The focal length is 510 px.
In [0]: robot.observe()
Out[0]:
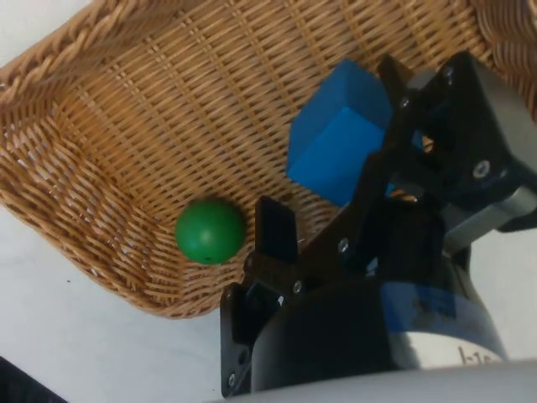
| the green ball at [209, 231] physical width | 0.045 metres |
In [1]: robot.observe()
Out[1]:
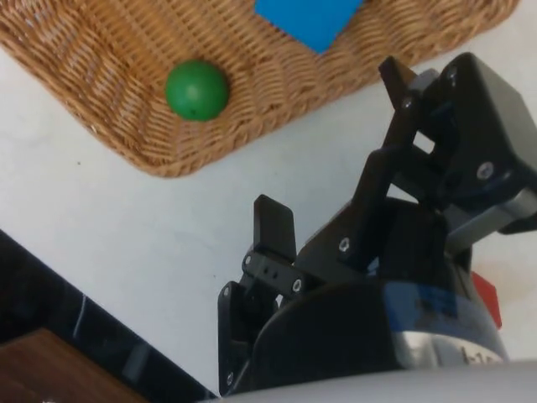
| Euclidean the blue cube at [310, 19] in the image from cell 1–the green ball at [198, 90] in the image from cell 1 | 0.098 metres |
